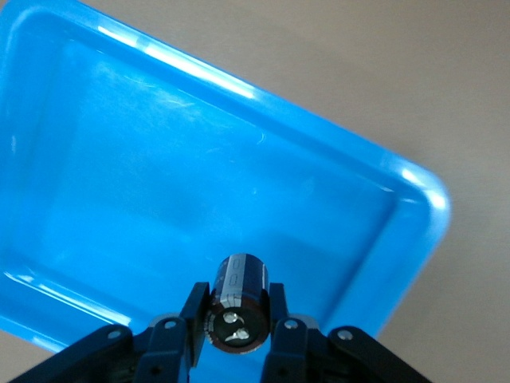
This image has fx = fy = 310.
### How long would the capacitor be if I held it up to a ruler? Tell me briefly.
That's around 4.9cm.

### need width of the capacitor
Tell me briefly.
Probably around 2.5cm.

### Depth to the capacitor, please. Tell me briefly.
That's 13.0cm.

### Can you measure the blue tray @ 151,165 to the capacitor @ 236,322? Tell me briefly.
I get 15.5cm.

